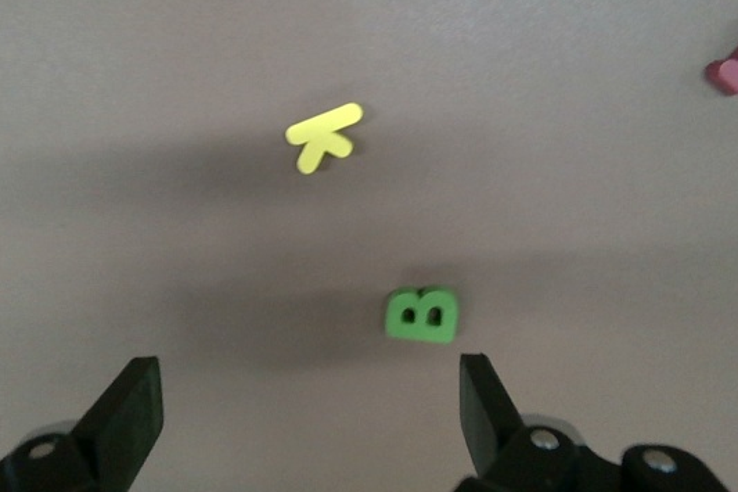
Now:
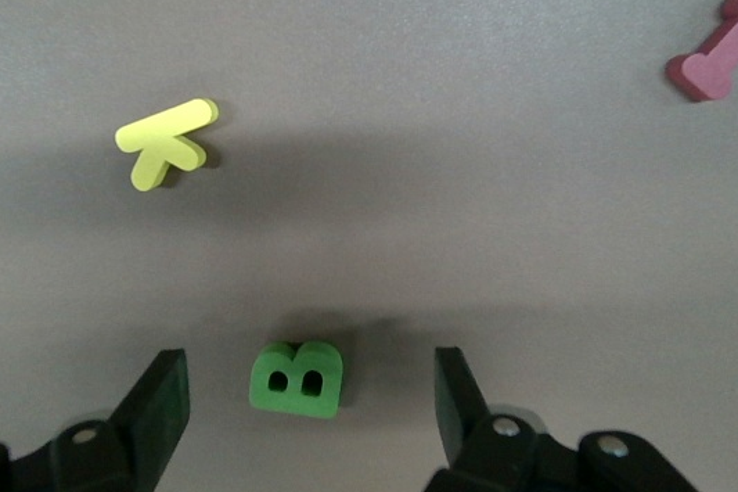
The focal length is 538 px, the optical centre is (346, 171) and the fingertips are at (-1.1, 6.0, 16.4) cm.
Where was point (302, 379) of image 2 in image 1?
[427, 313]
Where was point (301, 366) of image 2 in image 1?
[426, 303]
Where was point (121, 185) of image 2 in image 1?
[286, 169]
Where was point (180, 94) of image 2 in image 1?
[332, 100]
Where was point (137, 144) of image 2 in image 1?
[303, 138]
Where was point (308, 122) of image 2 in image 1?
[430, 119]
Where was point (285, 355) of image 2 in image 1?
[414, 295]
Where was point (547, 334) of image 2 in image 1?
[613, 275]
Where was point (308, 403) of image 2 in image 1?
[431, 332]
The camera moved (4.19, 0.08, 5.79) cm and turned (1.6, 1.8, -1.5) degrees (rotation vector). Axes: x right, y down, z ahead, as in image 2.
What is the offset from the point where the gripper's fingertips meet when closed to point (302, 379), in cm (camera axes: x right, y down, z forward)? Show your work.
Match in image 1: (427, 313)
Lens distortion: small
Without the rotation = (427, 313) rotated by (-1.6, -1.8, 1.5) degrees = (406, 330)
Parallax in x = 406 − 302 = 104 px
Pixels from centre = 406 − 346 = 60 px
Depth = (focal length × move right − pixels from centre × move ahead) ÷ parallax = (538 × 4.19 − 60 × 5.79) ÷ 104 = (2254.22 − 347.4) ÷ 104 = 1906.82 ÷ 104 = 18.3 cm
Right of the camera = (x − centre x) × depth ÷ focal length = (302 − 346) × 18.3 ÷ 538 = -1.5 cm
Down from the camera = (y − centre y) × depth ÷ focal length = (379 − 171) × 18.3 ÷ 538 = 7.1 cm
Offset = (right, down, depth) − fingertips = (-1.5, 7.1, 18.3) − (-1.1, 6.0, 16.4) = (-0.4, 1.1, 1.9) cm
Between the fingers? no
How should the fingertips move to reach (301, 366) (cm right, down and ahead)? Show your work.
Match in image 1: (426, 303)
Lens distortion: small
Without the rotation = (426, 303) rotated by (-1.6, -1.8, 1.5) degrees = (406, 320)
Parallax in x = 406 − 301 = 105 px
Pixels from centre = 406 − 346 = 60 px
Depth = (focal length × move right − pixels from centre × move ahead) ÷ parallax = (538 × 4.19 − 60 × 5.79) ÷ 105 = (2254.22 − 347.4) ÷ 105 = 1906.82 ÷ 105 = 18.2 cm
Right of the camera = (x − centre x) × depth ÷ focal length = (301 − 346) × 18.2 ÷ 538 = -1.5 cm
Down from the camera = (y − centre y) × depth ÷ focal length = (366 − 171) × 18.2 ÷ 538 = 6.6 cm
Offset = (right, down, depth) − fingertips = (-1.5, 6.6, 18.2) − (-1.1, 6.0, 16.4) = (-0.4, 0.6, 1.8) cm
Between the fingers? no
